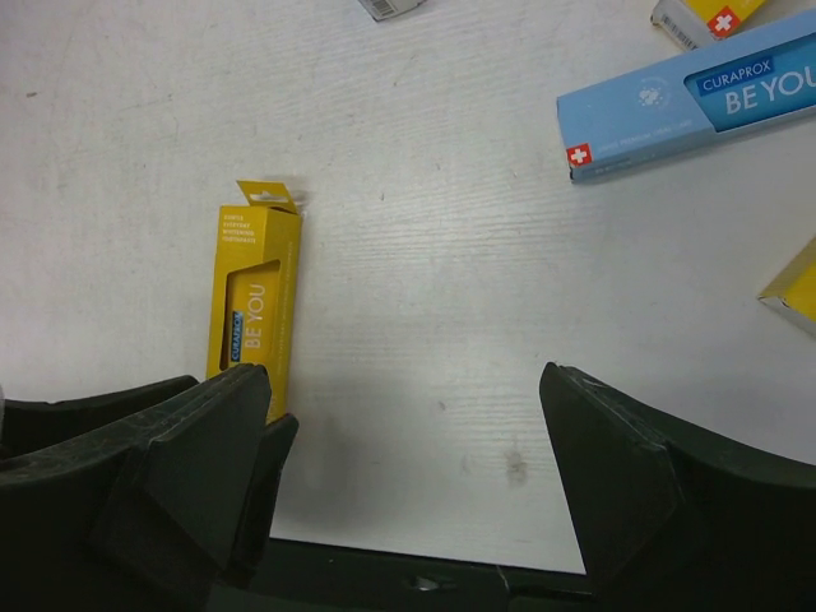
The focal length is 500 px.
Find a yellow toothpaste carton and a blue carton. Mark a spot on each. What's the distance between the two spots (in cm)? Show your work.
Yellow toothpaste carton: pixel (695, 24), depth ≈ 22.4 cm
Blue carton: pixel (743, 83), depth ≈ 22.1 cm
Gap in the image plane ≈ 3.4 cm
Depth gap = 22.4 − 22.1 = 0.3 cm
Distance = √(gap in the image plane² + depth gap²) = √(3.4² + 0.3²) = 3.4 cm
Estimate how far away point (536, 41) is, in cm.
27.6
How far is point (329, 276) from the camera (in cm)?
32.2
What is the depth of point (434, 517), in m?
0.303
